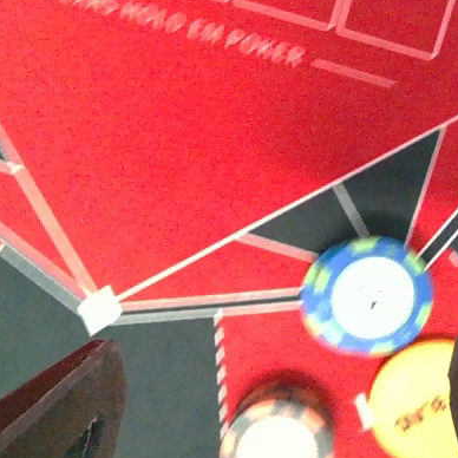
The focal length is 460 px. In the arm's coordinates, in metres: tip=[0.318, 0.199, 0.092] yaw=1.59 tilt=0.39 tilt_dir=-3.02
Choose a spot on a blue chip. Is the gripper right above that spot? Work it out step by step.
Blue chip: at (366, 298)
Where the gripper would land: (294, 283)
Gap right in the picture ≈ 0.025 m
Gap up in the picture ≈ -0.001 m
Picture right, in the arm's axes = (cos(yaw), sin(yaw)) = (cos(1.59), sin(1.59)) = (-0.019, 1.000)
Picture up, in the arm's axes = (-sin(yaw), cos(yaw)) = (-1.000, -0.019)
Move = gap right · picture right + gap up · picture up = 0.025 · (-0.019, 1.000) + (-0.001) · (-1.000, -0.019) = (0.001, 0.025) m
Goal = tip + move = (0.318, 0.199) + (0.001, 0.025) = (0.319, 0.224) m
Distance to move = √(0.001² + 0.025²) = 0.025 m
Lined up (within 0.02 m)? 0.025 ≥ 0.02, so no
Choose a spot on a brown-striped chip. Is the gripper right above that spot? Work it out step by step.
Brown-striped chip: at (277, 436)
Where the gripper would land: (294, 283)
Gap right in the picture ≈ -0.005 m
Gap up in the picture ≈ -0.052 m
Picture right, in the arm's axes = (cos(yaw), sin(yaw)) = (cos(1.59), sin(1.59)) = (-0.019, 1.000)
Picture up, in the arm's axes = (-sin(yaw), cos(yaw)) = (-1.000, -0.019)
Move = gap right · picture right + gap up · picture up = -0.005 · (-0.019, 1.000) + (-0.052) · (-1.000, -0.019) = (0.052, -0.004) m
Goal = tip + move = (0.318, 0.199) + (0.052, -0.004) = (0.370, 0.195) m
Distance to move = √(0.052² + (-0.004)²) = 0.052 m
Lined up (within 0.02 m)? 0.052 ≥ 0.02, so no
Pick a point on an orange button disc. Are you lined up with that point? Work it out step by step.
Orange button disc: at (417, 405)
Where the gripper would land: (294, 283)
Gap right in the picture ≈ 0.046 m
Gap up in the picture ≈ -0.045 m
Picture right, in the arm's axes = (cos(yaw), sin(yaw)) = (cos(1.59), sin(1.59)) = (-0.019, 1.000)
Picture up, in the arm's axes = (-sin(yaw), cos(yaw)) = (-1.000, -0.019)
Move = gap right · picture right + gap up · picture up = 0.046 · (-0.019, 1.000) + (-0.045) · (-1.000, -0.019) = (0.044, 0.047) m
Goal = tip + move = (0.318, 0.199) + (0.044, 0.047) = (0.362, 0.246) m
Distance to move = √(0.044² + 0.047²) = 0.064 m
Lined up (within 0.02 m)? 0.064 ≥ 0.02, so no
